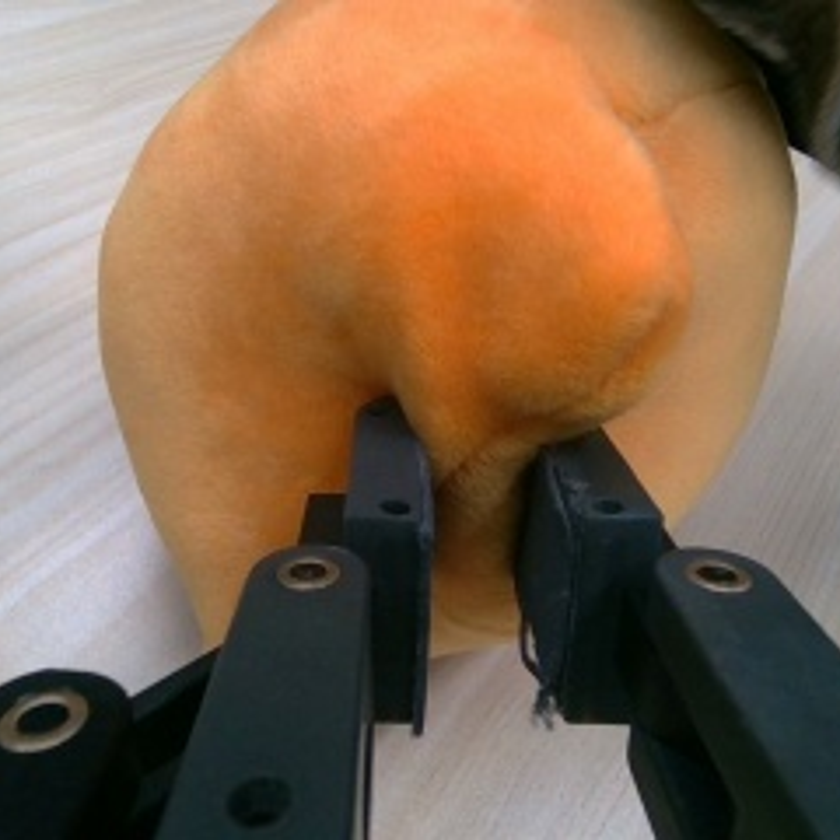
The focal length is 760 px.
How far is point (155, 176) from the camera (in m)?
0.098
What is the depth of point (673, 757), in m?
0.070
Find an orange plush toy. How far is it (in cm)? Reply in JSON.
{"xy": [456, 208], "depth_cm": 8.4}
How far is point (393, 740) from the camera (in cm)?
14.7
